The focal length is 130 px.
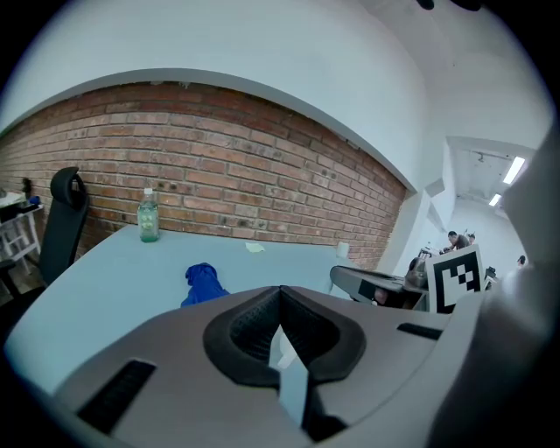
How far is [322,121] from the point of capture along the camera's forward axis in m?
0.545

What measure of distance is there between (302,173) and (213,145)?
0.458m

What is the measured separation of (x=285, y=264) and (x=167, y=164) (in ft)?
2.292

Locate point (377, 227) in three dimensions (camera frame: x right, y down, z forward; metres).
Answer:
(0.913, 0.040, 1.079)

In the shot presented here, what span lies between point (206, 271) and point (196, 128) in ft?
1.935

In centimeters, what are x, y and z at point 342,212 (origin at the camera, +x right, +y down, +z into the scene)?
(43.0, -7.4, 86.2)

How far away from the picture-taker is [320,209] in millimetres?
792

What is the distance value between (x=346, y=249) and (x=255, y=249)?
46.9 cm

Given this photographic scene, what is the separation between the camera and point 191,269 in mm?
345

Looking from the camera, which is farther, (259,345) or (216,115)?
(216,115)

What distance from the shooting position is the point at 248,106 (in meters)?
0.482

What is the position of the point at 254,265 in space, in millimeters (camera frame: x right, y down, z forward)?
(-101, 166, 494)

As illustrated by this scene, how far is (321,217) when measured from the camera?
2.672ft

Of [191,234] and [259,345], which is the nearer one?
[259,345]

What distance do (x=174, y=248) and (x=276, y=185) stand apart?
54.0cm

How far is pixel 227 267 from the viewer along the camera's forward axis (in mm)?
445

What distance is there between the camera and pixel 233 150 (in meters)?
0.535

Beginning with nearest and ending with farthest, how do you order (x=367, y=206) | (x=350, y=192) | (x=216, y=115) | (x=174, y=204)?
1. (x=216, y=115)
2. (x=174, y=204)
3. (x=350, y=192)
4. (x=367, y=206)

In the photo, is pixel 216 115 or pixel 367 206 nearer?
pixel 216 115

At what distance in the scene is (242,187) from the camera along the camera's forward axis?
603 millimetres

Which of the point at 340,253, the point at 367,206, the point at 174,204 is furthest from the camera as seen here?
the point at 367,206

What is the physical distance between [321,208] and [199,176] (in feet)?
2.243

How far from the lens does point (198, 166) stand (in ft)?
1.675
